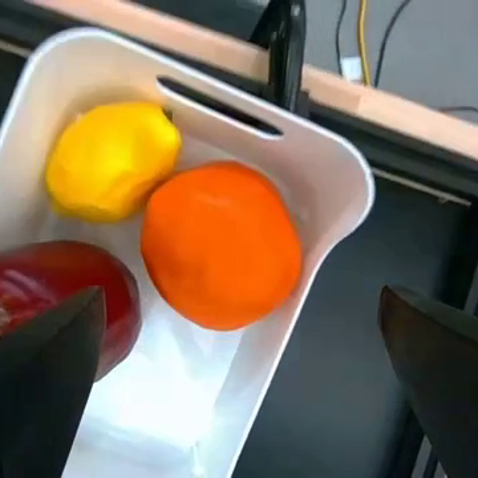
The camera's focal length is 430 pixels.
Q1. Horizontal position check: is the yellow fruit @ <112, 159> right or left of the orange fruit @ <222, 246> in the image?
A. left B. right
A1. A. left

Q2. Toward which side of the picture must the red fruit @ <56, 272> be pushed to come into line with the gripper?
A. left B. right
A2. B. right

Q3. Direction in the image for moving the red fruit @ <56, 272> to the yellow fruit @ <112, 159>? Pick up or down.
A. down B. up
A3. B. up

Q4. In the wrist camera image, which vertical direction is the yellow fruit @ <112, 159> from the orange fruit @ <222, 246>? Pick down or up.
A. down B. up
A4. B. up

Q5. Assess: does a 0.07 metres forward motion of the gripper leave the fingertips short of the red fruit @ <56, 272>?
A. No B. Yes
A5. A. No

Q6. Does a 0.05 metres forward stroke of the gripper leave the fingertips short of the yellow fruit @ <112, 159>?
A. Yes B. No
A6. A. Yes

